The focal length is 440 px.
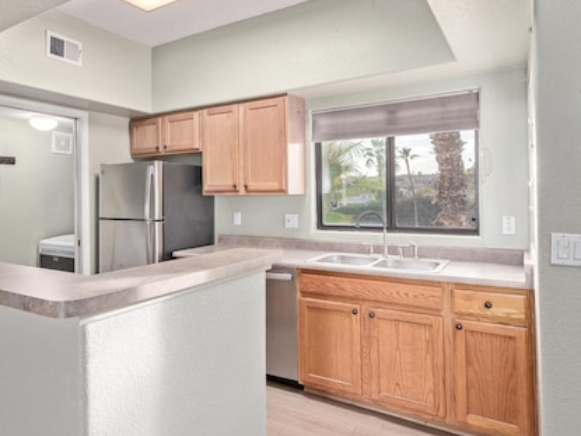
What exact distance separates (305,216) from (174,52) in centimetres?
183

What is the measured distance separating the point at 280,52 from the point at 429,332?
2132mm

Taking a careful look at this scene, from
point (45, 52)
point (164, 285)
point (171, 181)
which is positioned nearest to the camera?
point (164, 285)

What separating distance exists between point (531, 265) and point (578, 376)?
86 cm

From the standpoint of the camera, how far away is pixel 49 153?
379 centimetres

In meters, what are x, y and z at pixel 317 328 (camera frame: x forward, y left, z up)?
(3.01, -0.16, -0.73)

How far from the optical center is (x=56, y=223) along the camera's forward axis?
158 inches

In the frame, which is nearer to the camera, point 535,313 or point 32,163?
point 535,313

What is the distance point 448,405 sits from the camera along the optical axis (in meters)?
2.63

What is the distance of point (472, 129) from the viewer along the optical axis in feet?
9.95

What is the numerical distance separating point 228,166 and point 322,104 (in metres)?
0.89

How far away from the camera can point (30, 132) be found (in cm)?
369

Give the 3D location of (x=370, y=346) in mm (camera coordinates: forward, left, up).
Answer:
(2840, -479, -793)

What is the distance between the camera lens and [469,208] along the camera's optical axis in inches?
122

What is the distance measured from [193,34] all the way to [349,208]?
6.38 ft

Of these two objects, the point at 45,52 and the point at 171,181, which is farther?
the point at 171,181

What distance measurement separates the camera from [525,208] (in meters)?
2.91

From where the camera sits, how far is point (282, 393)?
10.2ft

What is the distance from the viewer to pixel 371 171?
11.2 feet

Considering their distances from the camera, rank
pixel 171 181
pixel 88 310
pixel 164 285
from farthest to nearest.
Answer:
pixel 171 181 → pixel 164 285 → pixel 88 310

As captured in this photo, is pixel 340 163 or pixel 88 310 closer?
pixel 88 310

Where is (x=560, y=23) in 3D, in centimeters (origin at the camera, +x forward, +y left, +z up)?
(171, -99, 72)

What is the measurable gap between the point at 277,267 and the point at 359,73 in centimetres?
144
